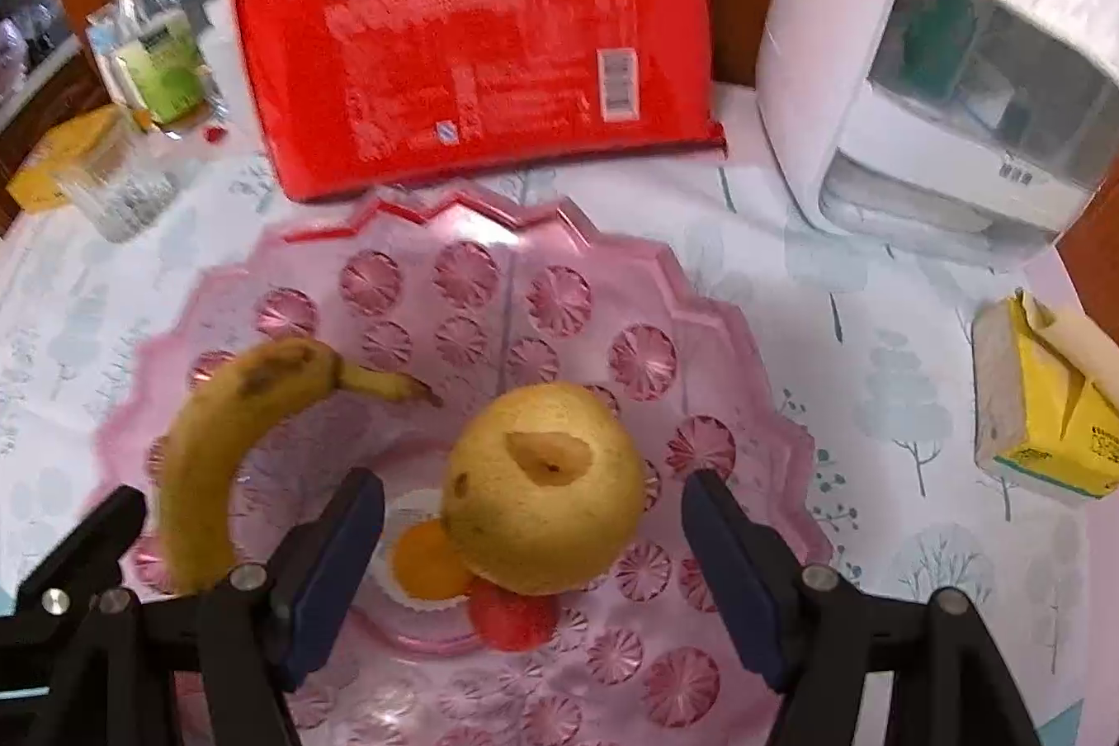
[request] With the red fruit at [511, 616] as the reference, is the yellow pear down or up on screen?
a) up b) down
[reply] a
[request] Is a finger opening of 4 in too small for the yellow pear?
a) No b) Yes
[reply] a
[request] How should the small orange fruit at [428, 558] be displaced, using the camera's left/right, up/down and forward/back directions, so that it sits where the yellow pear at [544, 492] is?
a) right by 1.6 in, down by 1.4 in, back by 1.0 in b) right by 1.6 in, up by 1.4 in, back by 1.0 in c) left by 1.6 in, down by 1.4 in, back by 1.0 in d) left by 1.6 in, up by 1.4 in, back by 1.0 in
[reply] b
